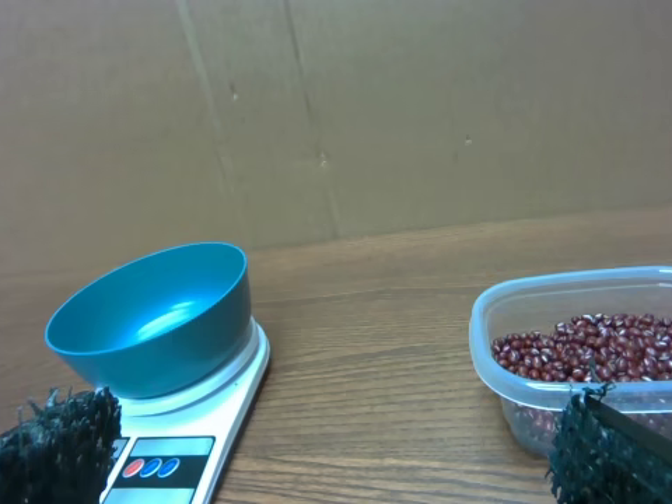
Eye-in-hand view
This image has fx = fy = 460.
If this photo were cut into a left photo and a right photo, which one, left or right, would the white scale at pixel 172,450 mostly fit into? Left.
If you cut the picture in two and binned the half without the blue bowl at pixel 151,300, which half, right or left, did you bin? Right.
